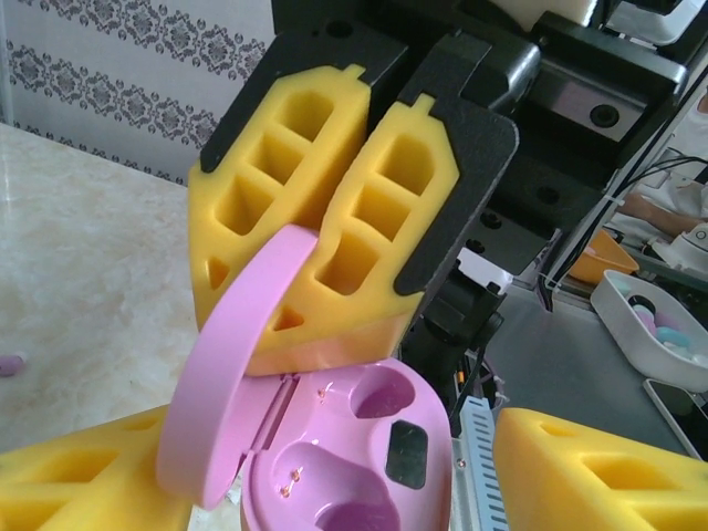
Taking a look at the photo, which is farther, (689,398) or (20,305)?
(689,398)

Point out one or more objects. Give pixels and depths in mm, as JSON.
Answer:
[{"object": "lid", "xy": [239, 355], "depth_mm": 58}]

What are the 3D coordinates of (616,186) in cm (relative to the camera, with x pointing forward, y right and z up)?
(69.1, 43.3, 13.3)

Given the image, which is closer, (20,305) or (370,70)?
(370,70)

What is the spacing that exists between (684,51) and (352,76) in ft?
1.346

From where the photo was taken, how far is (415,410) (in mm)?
93

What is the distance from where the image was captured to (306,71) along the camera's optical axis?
9.4 cm

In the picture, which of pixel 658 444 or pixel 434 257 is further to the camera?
pixel 658 444

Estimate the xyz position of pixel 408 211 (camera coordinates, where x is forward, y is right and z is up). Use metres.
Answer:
(0.085, 0.012, 0.011)

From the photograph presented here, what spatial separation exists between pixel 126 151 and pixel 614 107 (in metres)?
0.834

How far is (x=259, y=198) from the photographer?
0.092 m

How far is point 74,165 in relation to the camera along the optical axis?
658 millimetres

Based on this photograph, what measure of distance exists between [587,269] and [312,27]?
3.079ft

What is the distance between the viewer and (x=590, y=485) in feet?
0.201

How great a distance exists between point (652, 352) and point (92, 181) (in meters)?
0.894

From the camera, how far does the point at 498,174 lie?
8.2cm

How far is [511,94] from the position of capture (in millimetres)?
87

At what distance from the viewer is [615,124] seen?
0.097 meters
